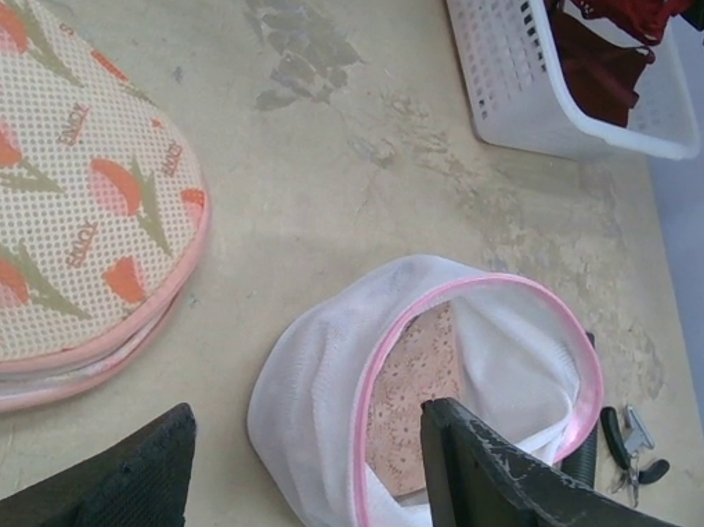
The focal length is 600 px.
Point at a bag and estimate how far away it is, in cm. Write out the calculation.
Pixel: (354, 334)
Edges: (290, 505), (546, 291)
Size in the image = sqrt((546 - 290)**2 + (505 - 291)**2) = 334 px
Actual size ~ 16.6 cm
Distance = focal length * actual size / size in the image = 600 * 16.6 / 334 = 29.8 cm
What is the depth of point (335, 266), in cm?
39.2
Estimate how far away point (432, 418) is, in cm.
13.8
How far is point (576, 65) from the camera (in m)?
0.53
